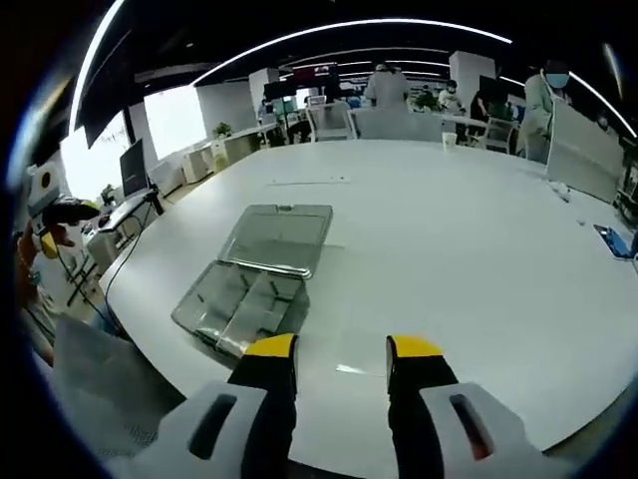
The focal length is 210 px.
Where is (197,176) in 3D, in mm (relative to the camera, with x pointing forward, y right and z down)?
(3870, -3116, -1519)

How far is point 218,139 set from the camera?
11.562 feet

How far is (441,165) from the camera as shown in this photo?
630 millimetres

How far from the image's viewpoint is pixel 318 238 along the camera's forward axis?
281 millimetres

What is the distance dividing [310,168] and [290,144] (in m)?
4.071

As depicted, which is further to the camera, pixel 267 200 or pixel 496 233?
pixel 267 200

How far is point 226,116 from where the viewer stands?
4.614m

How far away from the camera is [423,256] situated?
304 millimetres

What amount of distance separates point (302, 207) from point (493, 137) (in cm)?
280.1

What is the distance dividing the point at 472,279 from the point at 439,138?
97.0 cm

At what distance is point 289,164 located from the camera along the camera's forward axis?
0.817 metres

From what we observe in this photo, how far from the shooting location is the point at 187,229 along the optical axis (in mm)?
494

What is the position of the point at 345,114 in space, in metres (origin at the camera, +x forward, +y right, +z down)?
(1.927, 0.110, -1.360)

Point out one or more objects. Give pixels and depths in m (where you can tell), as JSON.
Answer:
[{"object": "white table", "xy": [478, 230], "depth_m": 0.334}, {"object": "clear compartment box", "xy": [254, 279]}]

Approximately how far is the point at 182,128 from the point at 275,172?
5101 mm

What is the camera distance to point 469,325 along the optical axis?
199 millimetres

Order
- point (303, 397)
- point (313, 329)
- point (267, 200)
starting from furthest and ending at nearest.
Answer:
point (267, 200) → point (313, 329) → point (303, 397)

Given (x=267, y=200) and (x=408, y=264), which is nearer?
(x=408, y=264)
